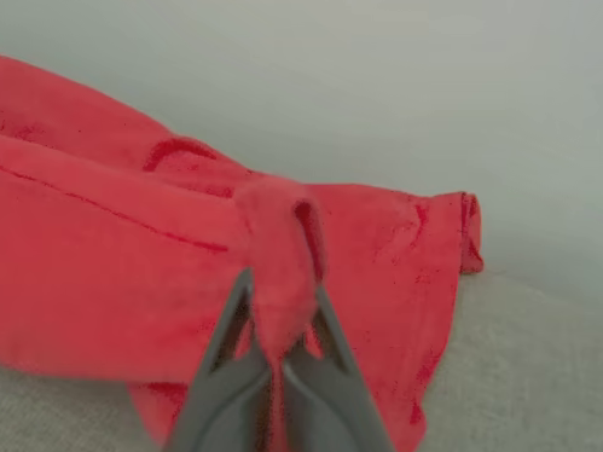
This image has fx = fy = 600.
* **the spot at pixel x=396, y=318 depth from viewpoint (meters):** 0.23
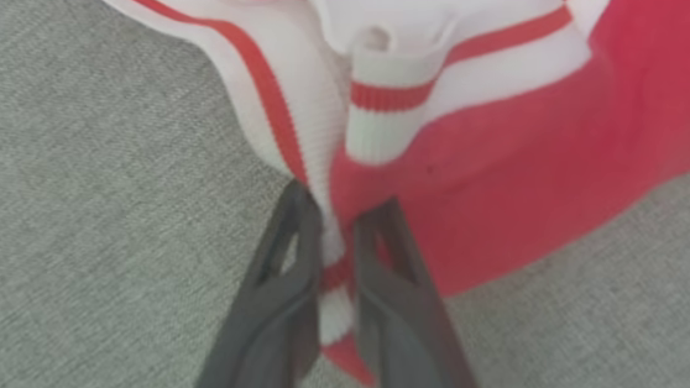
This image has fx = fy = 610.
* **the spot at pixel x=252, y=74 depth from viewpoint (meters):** 0.12
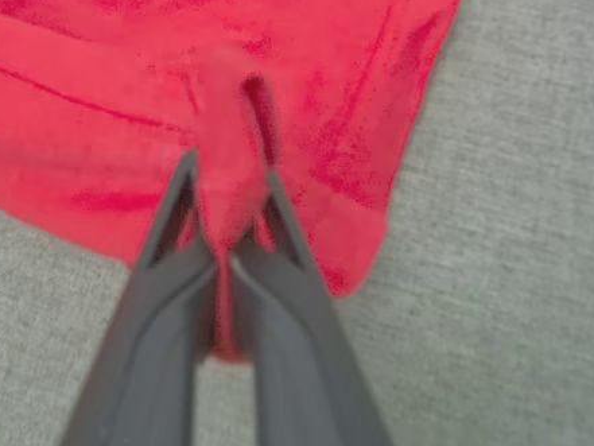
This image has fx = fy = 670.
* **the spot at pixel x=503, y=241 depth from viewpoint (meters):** 0.16
